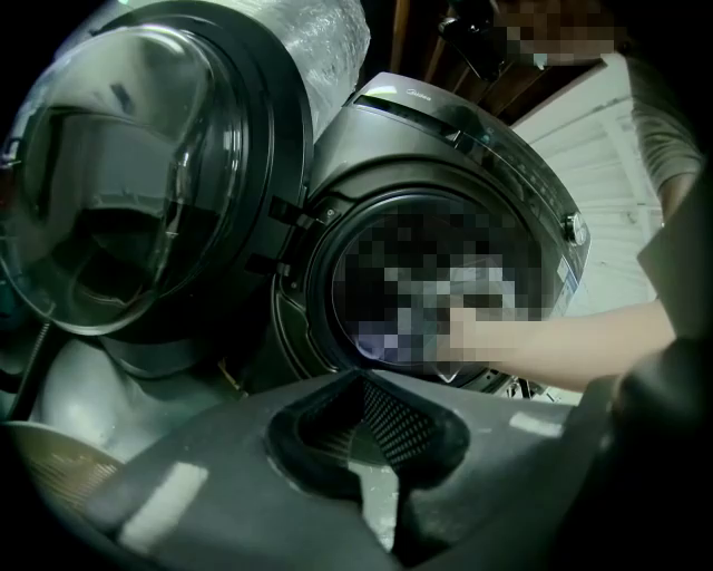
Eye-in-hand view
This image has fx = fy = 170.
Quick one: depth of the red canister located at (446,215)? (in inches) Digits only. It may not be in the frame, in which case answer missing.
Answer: missing
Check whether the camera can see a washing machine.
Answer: Yes
